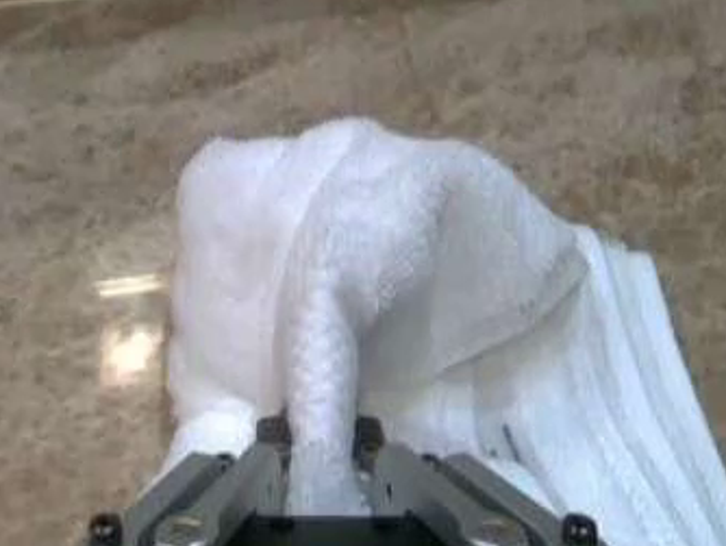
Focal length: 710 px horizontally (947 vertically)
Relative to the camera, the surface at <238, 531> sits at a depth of 13.9 centimetres.
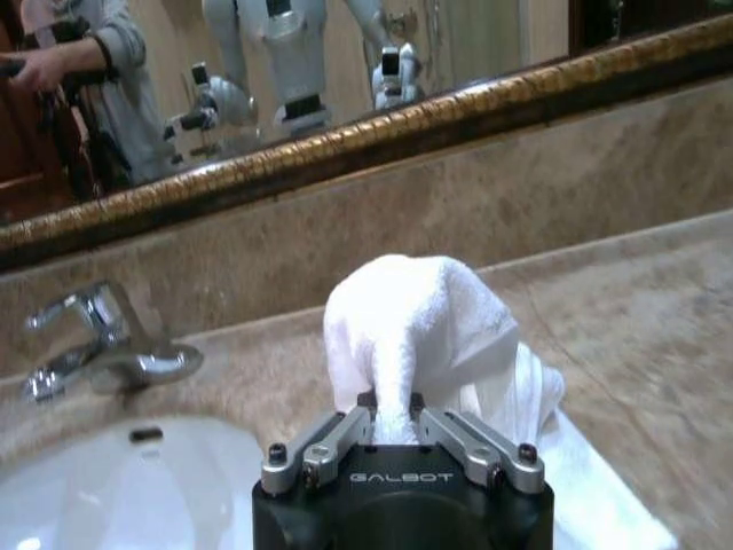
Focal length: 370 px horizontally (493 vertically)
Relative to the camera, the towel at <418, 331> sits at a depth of 19.8 centimetres.
